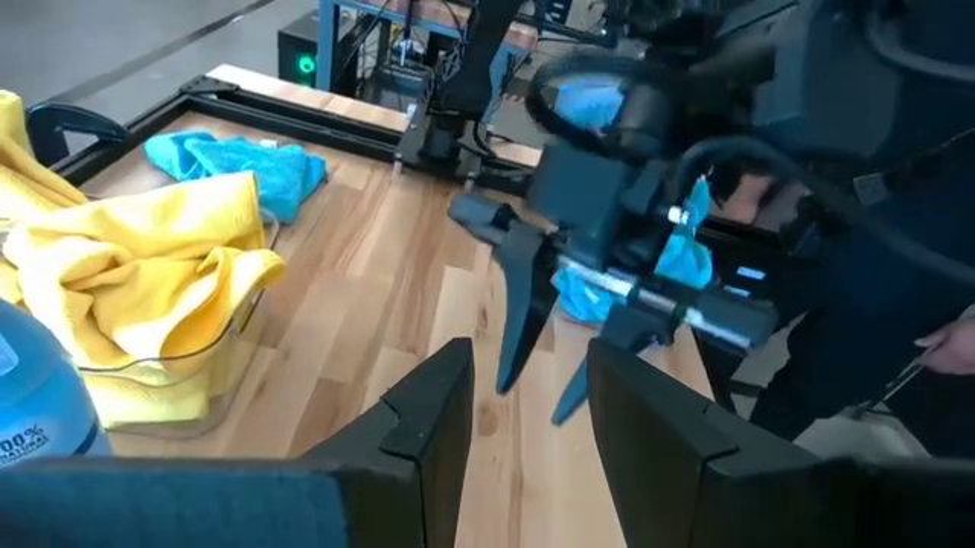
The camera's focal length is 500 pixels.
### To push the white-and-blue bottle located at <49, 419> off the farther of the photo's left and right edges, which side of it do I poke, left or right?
Left.

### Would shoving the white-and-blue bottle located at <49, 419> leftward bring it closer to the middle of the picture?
No.

